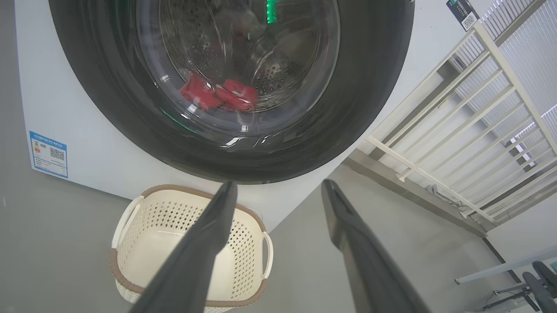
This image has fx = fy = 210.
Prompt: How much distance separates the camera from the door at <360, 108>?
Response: About 13.7 inches

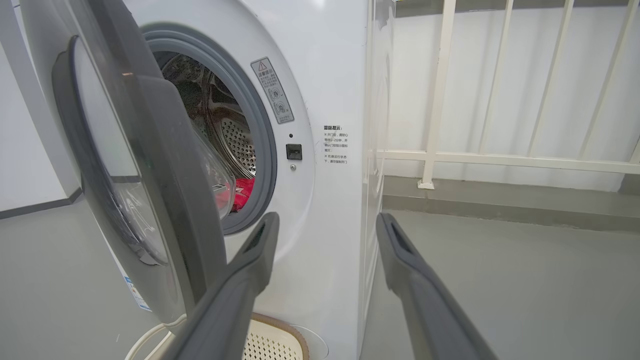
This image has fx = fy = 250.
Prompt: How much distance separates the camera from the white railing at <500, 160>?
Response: About 41.2 inches

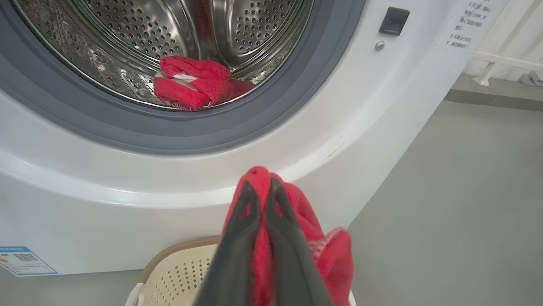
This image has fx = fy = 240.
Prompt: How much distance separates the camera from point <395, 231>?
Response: About 25.0 inches

